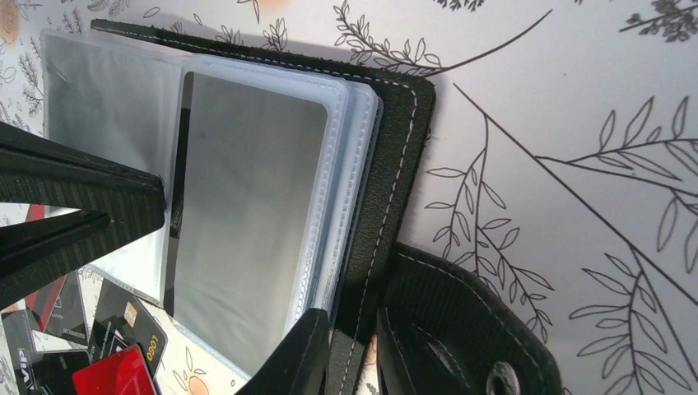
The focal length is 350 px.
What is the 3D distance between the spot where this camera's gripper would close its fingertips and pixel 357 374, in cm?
1.6

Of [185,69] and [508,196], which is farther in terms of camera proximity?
[185,69]

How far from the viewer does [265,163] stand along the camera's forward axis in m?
0.097

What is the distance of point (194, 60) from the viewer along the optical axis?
0.106 meters

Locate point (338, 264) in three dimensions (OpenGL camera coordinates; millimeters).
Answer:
(-3, -17, -93)

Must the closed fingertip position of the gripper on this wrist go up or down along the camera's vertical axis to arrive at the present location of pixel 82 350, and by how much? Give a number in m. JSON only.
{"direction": "down", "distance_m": 0.052}

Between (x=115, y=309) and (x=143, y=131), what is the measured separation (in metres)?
0.104

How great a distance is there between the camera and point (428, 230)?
88 mm

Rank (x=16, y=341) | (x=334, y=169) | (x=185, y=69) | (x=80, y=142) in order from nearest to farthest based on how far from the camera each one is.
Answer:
(x=334, y=169), (x=185, y=69), (x=80, y=142), (x=16, y=341)

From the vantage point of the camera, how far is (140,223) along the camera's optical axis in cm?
11.6

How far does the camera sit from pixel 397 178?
0.286 ft

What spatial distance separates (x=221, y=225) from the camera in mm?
109

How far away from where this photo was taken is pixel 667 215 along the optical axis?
65 millimetres

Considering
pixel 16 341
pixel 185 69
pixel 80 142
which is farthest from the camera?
pixel 16 341

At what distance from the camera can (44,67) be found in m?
0.156

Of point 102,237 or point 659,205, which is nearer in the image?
point 659,205

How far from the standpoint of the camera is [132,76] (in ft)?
0.407

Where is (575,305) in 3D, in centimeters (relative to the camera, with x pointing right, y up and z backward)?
(4.7, -2.2, -7.4)

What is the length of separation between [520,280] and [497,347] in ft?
0.052

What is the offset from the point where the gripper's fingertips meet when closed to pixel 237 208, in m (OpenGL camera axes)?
(-0.035, 0.032, -0.009)

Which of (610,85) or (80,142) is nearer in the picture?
(610,85)

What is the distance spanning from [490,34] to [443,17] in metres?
0.012

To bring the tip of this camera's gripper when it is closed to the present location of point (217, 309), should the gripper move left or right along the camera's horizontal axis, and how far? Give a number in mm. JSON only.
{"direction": "left", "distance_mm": 46}

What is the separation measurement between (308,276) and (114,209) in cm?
6.6

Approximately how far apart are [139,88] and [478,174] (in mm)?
116

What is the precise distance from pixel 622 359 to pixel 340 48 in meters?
0.096

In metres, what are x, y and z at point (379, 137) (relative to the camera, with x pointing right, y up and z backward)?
(0.007, 0.016, -0.088)
